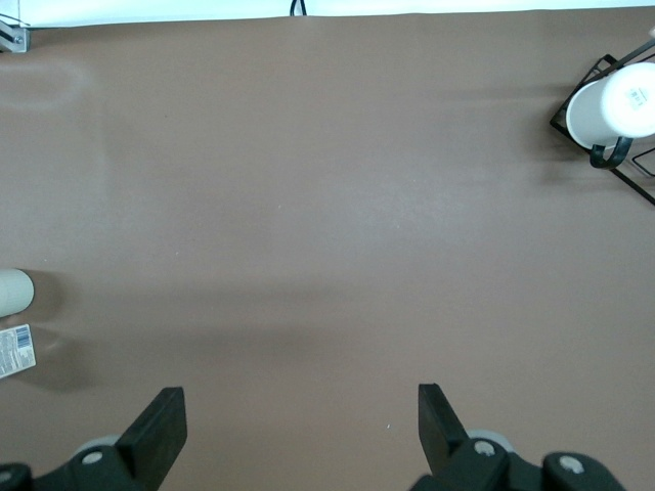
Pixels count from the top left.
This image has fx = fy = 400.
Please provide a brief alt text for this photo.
Robot gripper above a mostly empty brown surface
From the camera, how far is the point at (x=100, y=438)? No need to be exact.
Somewhere near 67 cm.
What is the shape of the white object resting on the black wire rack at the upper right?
The white object is roughly cylindrical with rounded edges.
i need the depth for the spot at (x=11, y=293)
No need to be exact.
About 61 cm from the camera.
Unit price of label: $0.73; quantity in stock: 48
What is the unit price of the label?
The unit price of the label is $0.73.
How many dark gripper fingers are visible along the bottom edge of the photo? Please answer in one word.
Two
